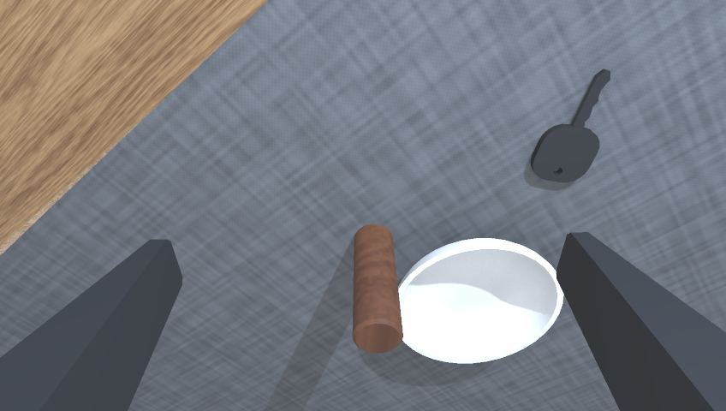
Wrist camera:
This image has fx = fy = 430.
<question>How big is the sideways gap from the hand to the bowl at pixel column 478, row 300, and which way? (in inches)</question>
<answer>2.5 to the right</answer>
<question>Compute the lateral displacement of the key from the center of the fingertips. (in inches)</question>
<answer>3.5 to the right</answer>
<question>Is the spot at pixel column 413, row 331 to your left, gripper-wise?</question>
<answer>no</answer>
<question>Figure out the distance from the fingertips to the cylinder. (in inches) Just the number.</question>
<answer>2.9</answer>
